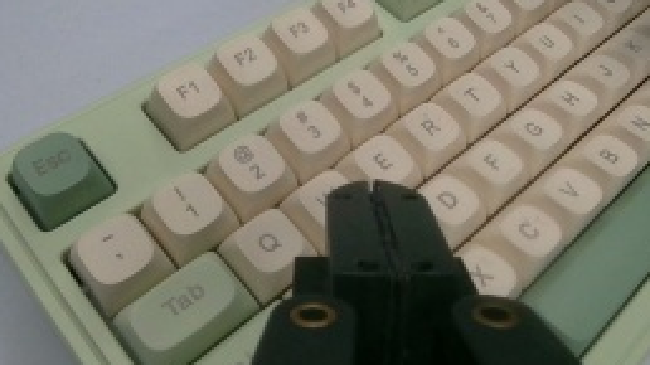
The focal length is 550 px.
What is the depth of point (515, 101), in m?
0.16
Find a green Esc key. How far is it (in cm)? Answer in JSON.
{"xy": [61, 182], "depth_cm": 12.5}
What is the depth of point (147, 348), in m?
0.11
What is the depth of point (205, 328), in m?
0.12
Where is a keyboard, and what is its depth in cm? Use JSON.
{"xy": [495, 76], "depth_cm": 16.5}
